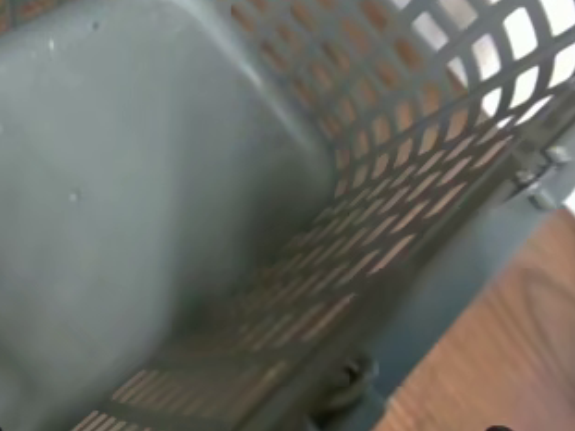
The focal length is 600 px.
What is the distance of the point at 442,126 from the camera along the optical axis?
368mm

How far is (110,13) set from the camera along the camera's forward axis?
0.448m

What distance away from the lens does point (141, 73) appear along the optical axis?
0.443m

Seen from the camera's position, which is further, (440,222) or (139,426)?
(139,426)

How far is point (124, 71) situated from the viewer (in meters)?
0.438

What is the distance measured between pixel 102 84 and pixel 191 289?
16.1 cm

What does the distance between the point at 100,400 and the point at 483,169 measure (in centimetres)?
26.2

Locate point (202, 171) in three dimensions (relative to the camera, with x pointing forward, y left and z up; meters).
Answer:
(0.438, 0.063, 0.032)

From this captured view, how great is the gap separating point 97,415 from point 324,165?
0.834ft

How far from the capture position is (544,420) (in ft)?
1.703

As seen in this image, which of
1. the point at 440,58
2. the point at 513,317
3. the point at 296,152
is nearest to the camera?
the point at 440,58

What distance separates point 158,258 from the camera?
15.94 inches

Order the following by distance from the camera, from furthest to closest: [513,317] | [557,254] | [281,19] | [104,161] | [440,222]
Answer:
[557,254] > [513,317] > [281,19] > [104,161] > [440,222]

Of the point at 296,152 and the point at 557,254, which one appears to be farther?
the point at 557,254

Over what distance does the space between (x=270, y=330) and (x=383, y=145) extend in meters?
0.214

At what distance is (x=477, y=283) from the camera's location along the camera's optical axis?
18.5 centimetres

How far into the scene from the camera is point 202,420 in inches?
7.70

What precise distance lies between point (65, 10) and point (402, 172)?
0.265 m

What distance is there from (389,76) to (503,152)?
0.179 meters

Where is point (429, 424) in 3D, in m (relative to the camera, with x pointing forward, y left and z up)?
(0.474, -0.111, -0.164)

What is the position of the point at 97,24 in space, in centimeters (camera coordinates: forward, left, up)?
(44.0, 14.1, 14.1)

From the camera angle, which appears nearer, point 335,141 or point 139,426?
point 139,426

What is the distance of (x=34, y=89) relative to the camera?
1.324 ft
